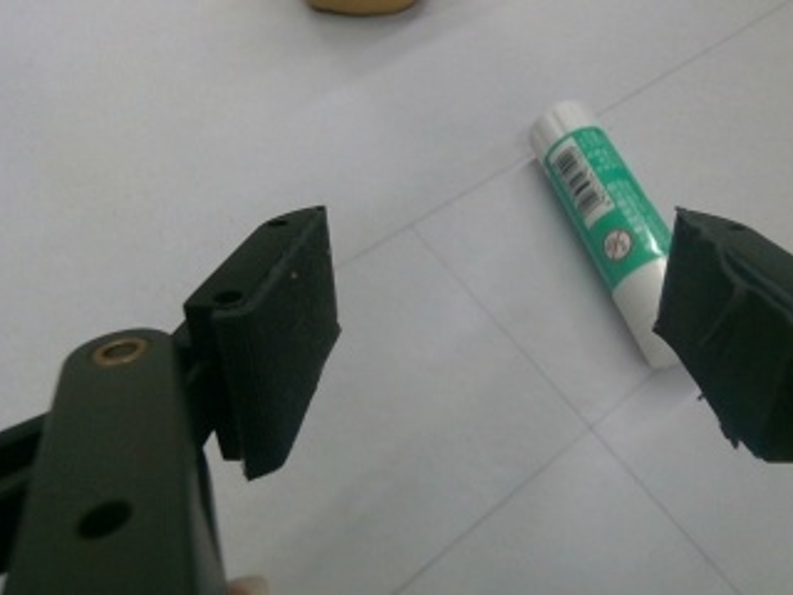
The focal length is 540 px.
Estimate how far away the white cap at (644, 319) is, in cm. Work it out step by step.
Actual size ≈ 2.9 cm
Edges: (638, 271), (650, 365)
Size in pixels = √((650 - 638)² + (365 - 271)²) = 95 px
Distance = focal length · actual size / size in pixels = 540 · 2.9 / 95 = 16.5 cm
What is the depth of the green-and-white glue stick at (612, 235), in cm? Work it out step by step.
Actual size ≈ 2.3 cm
Edges: (588, 249), (656, 212)
Size in pixels = √((656 - 588)² + (249 - 212)²) = 77 px
Distance = focal length · actual size / size in pixels = 540 · 2.3 / 77 = 16.1 cm
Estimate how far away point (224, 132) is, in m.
0.213
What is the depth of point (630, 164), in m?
0.209
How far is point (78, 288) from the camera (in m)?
0.176
